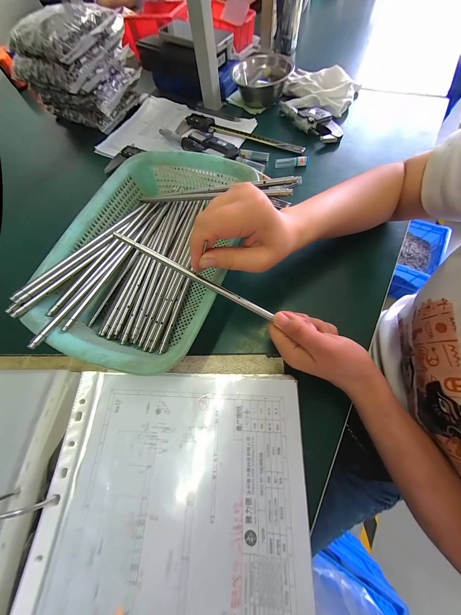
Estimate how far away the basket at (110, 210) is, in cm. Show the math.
Opposite edges: (172, 152), (96, 365)
Real span ≈ 30.7 cm
Span in the image = √((172 - 96)² + (365 - 152)²) = 226 px
Focal length ≈ 200 px
Depth = focal length × real span / span in the image = 200 × 30.7 / 226 = 27.2 cm
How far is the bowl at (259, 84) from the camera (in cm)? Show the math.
Opposite edges: (232, 70), (293, 70)
Real span ≈ 13.4 cm
Span in the image = 293 - 232 = 61 px
Depth = focal length × real span / span in the image = 200 × 13.4 / 61 = 43.9 cm
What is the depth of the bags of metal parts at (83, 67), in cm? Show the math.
Opposite edges: (11, 69), (141, 69)
Real span ≈ 28.2 cm
Span in the image = 141 - 11 = 130 px
Depth = focal length × real span / span in the image = 200 × 28.2 / 130 = 43.4 cm
